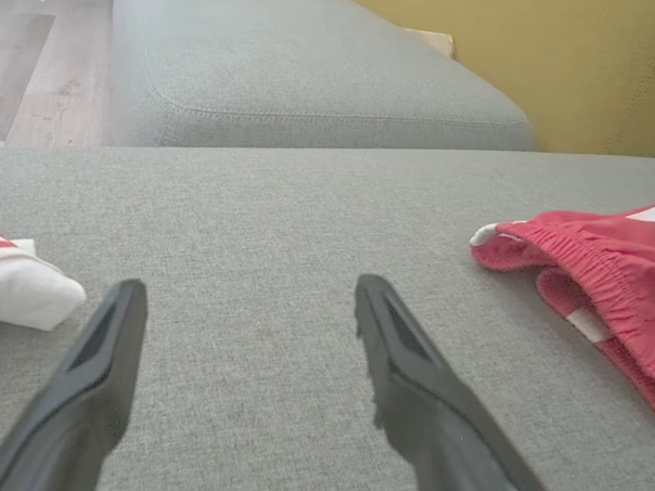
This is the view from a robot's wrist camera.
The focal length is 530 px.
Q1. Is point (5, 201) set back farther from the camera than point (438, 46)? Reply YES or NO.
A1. NO

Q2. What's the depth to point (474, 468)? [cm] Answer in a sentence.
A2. The camera is 6.8 centimeters from point (474, 468).

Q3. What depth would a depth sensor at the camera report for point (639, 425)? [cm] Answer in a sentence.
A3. Point (639, 425) sits about 25.4 centimeters away.

